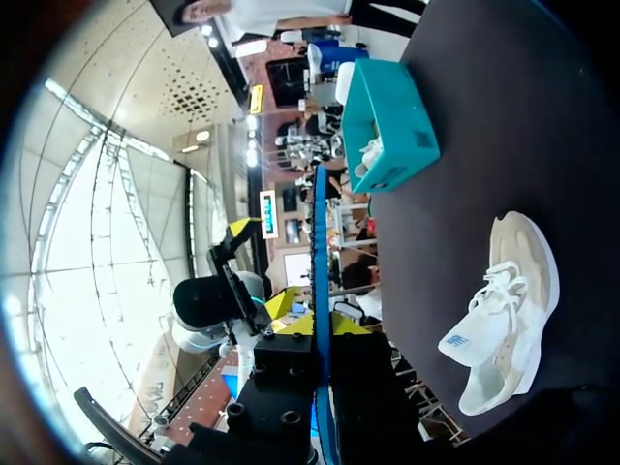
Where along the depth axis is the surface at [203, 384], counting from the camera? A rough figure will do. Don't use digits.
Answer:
Eight feet
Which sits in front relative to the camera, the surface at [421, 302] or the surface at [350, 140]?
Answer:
The surface at [421, 302]
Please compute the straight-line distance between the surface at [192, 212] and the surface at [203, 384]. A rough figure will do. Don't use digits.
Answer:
Sixteen feet
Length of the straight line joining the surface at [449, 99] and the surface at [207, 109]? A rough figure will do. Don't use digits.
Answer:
Twenty-two feet
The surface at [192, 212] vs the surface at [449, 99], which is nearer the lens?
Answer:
The surface at [449, 99]
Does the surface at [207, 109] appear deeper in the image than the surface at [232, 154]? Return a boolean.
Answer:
False
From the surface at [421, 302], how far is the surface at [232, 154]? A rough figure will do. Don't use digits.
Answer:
Twenty-two feet
